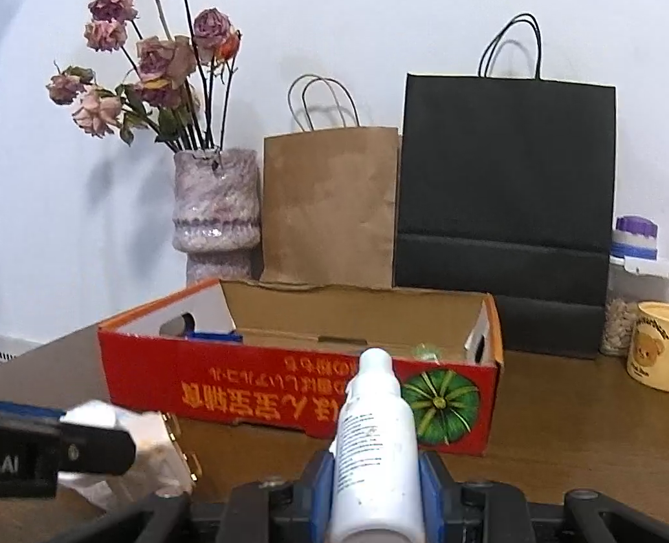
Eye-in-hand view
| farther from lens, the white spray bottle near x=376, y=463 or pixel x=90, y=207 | pixel x=90, y=207 |
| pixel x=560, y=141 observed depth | 49 cm |
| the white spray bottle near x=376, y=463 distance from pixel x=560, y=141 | 49 cm |
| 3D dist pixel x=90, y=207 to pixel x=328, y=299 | 64 cm |
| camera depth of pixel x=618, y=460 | 29 cm |
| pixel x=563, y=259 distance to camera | 51 cm |
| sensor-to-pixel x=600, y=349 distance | 52 cm |
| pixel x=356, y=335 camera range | 56 cm |
